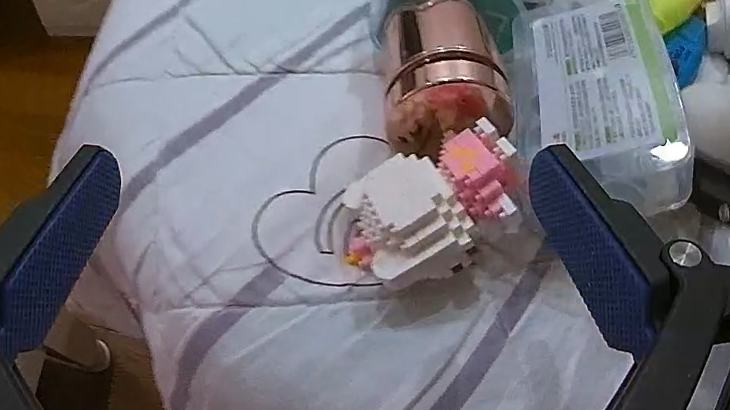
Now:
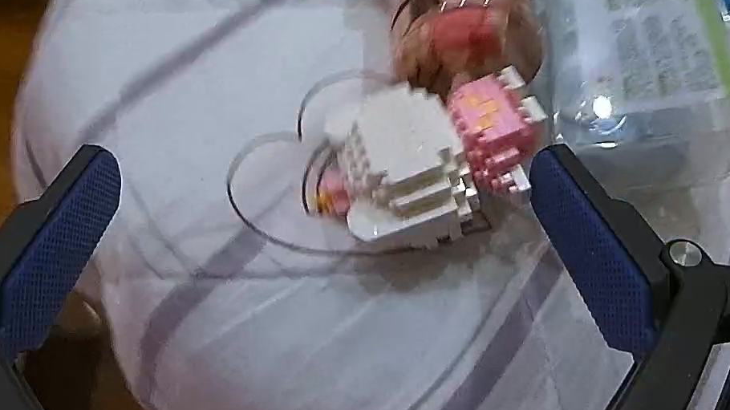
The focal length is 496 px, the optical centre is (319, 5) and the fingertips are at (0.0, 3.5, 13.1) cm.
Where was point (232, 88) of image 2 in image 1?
[254, 148]
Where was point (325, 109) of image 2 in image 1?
[334, 165]
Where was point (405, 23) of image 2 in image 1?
[397, 94]
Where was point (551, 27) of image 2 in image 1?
[520, 93]
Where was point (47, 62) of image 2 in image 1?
[86, 122]
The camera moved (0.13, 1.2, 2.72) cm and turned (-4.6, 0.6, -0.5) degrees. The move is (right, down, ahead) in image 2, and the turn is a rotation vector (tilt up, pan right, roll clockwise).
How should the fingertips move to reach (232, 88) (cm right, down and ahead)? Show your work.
In image 1: (254, 148)
Lens distortion: small
Corrected for the turn = (254, 148) rotated by (4.6, -0.6, 0.5) degrees = (249, 105)
Parallax in x = 249 − 232 = 17 px
Pixels from centre = 249 − 319 = -70 px
Depth = (focal length × move right − pixels from centre × move ahead) ÷ parallax = (496 × 0.13 − (-70) × 2.72) ÷ 17 = (64.48 − (-190.4)) ÷ 17 = 254.88 ÷ 17 = 15.0 cm
Right of the camera = (x − centre x) × depth ÷ focal length = (232 − 319) × 15.0 ÷ 496 = -2.6 cm
Down from the camera = (y − centre y) × depth ÷ focal length = (88 − 5) × 15.0 ÷ 496 = 2.5 cm
From the fingertips = (right, down, depth) − fingertips = (-2.6, 2.5, 15.0) − (0.0, 3.5, 13.1) = (-2.6, -1.0, 1.9) cm
Between the fingers? no
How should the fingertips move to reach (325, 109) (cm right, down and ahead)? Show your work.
In image 1: (334, 165)
Lens distortion: too large to triangulate
Depth ≈ 14.3 cm
Right of the camera = (x − centre x) × depth ÷ focal length = (325 − 319) × 14.3 ÷ 496 = 0.2 cm
Down from the camera = (y − centre y) × depth ÷ focal length = (109 − 5) × 14.3 ÷ 496 = 3.0 cm
From the fingertips = (right, down, depth) − fingertips = (0.2, 3.0, 14.3) − (0.0, 3.5, 13.1) = (0.2, -0.5, 1.2) cm
Between the fingers? maybe
